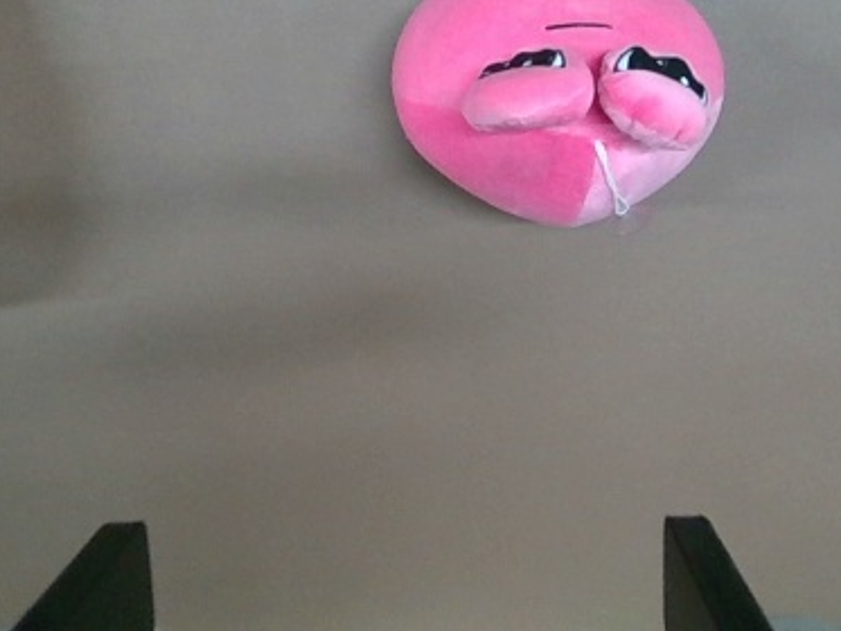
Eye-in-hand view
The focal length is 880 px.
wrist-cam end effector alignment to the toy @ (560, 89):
right 2.2 inches, up 3.6 inches
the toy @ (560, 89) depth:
15.5 inches
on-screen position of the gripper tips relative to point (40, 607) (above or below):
above
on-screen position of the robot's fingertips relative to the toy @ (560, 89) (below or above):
below
